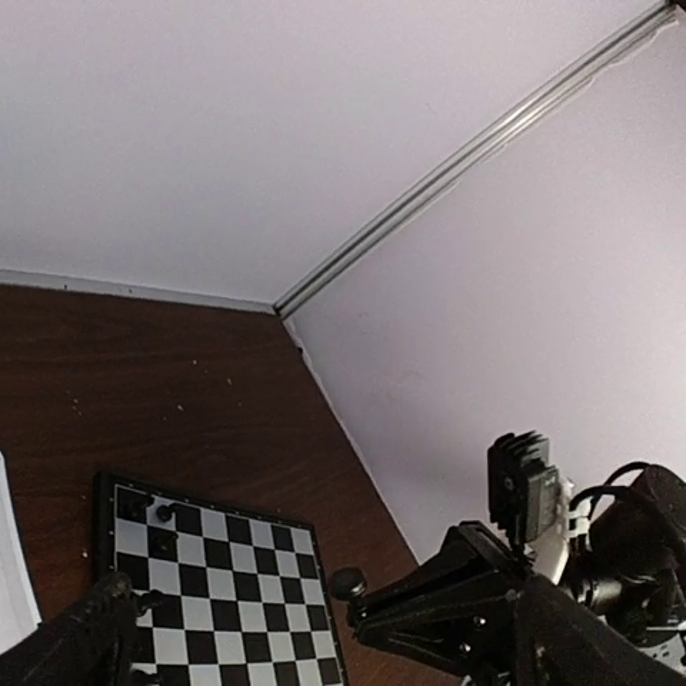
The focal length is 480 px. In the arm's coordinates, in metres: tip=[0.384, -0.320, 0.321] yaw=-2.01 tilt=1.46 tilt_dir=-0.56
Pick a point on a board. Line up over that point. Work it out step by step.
Board: at (227, 572)
Going straight down, the gripper lands: below the image
Offset right in the image ≈ 0.165 m
Offset up in the image ≈ 0.192 m
Image right, in the arm's axes = (cos(yaw), sin(yaw)) = (cos(-2.01), sin(-2.01)) = (-0.425, -0.905)
Image up, in the arm's axes = (-sin(yaw), cos(yaw)) = (0.905, -0.425)
Move = offset right × image right + offset up × image up = 0.165 × (-0.425, -0.905) + 0.192 × (0.905, -0.425) = (0.104, -0.231) m
Target = tip + move = (0.384, -0.320) + (0.104, -0.231) = (0.488, -0.551) m
Length of the move = √(0.104² + (-0.231)²) = 0.253 m
Already lined up (within 0.02 m)? 0.253 ≥ 0.02, so no
